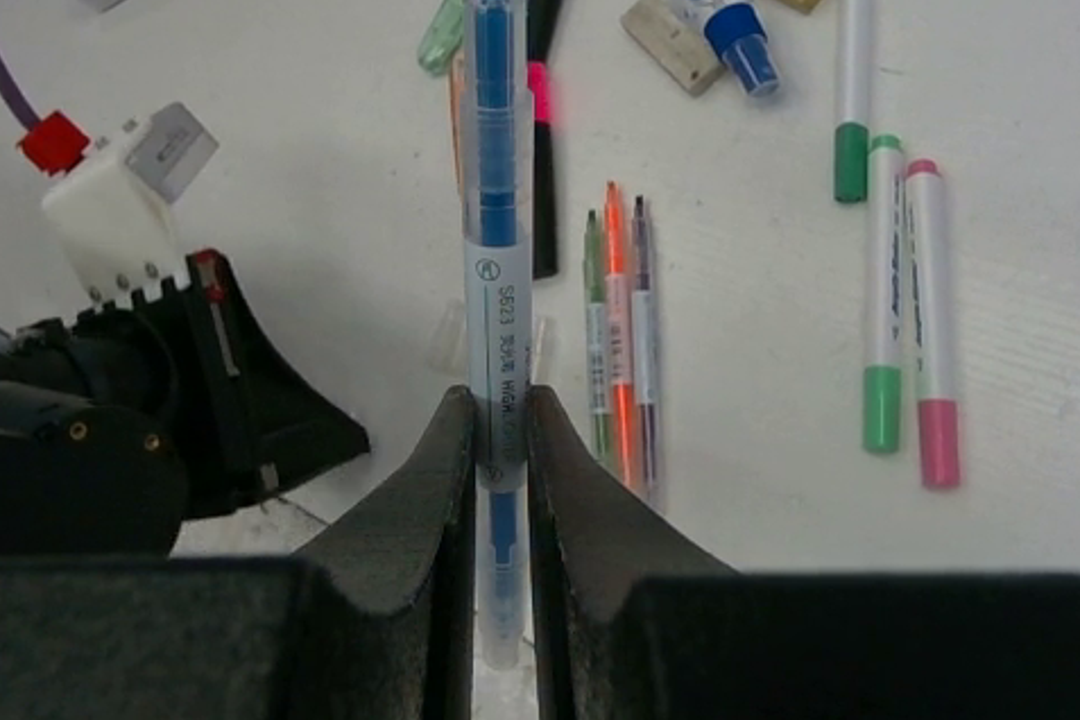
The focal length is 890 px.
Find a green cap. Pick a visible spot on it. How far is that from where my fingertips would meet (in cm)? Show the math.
Where the fingertips would meet: at (505, 383), depth ~ 14.9 cm
Green cap: at (850, 139), depth ~ 35.3 cm
Ahead = object depth - fingertip depth = 35.3 - 14.9 = 20.4 cm
Right of the fingertips ~ 13.5 cm
Down from the fingertips ~ -7.2 cm
Straight-line distance = sqrt(ahead**2 + right**2 + down**2) = sqrt(20.4**2 + 13.5**2 + (-7.2)**2) = 25.5 cm
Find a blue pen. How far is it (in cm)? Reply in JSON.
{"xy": [499, 127], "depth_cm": 11.6}
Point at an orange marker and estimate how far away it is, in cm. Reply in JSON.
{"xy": [619, 290], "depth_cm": 38.7}
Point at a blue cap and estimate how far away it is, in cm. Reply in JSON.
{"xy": [734, 35], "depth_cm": 37.2}
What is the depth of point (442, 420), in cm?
12.5
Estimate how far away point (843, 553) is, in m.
0.324
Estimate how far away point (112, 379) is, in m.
0.305
